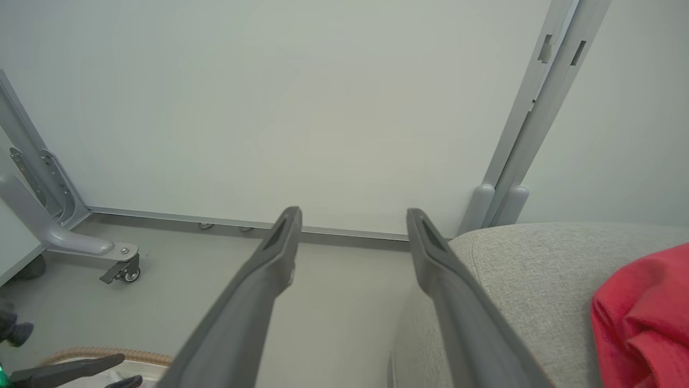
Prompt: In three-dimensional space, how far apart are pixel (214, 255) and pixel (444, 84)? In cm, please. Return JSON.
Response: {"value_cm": 61.6}

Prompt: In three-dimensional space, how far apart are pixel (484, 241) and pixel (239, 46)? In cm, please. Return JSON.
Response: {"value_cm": 44.3}

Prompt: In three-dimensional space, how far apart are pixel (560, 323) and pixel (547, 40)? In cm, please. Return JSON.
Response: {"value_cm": 40.4}

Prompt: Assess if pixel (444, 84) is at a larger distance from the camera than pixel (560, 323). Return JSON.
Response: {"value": true}

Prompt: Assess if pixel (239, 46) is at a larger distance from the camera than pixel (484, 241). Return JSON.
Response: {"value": true}

